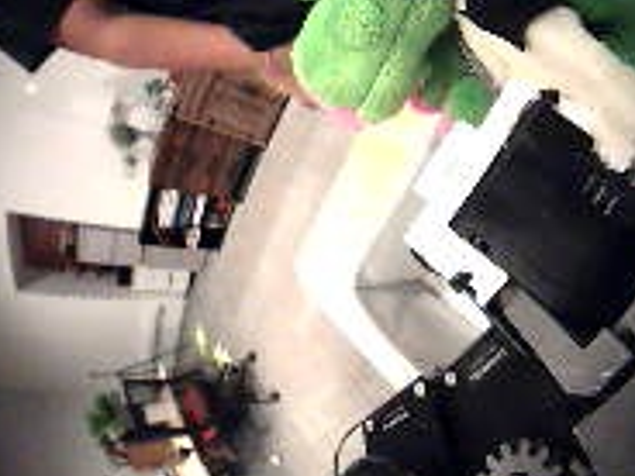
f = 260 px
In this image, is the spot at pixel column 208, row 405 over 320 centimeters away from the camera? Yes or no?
no

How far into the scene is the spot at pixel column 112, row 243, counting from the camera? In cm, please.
Its depth is about 225.3 centimeters.

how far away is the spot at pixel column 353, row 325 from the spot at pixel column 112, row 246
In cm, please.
Best guess: 280.7 centimeters.

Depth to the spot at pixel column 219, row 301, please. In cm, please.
About 270.0 centimeters.

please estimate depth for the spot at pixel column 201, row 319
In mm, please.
I'd say 3056 millimeters.

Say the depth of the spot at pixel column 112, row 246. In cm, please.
About 226.3 centimeters.

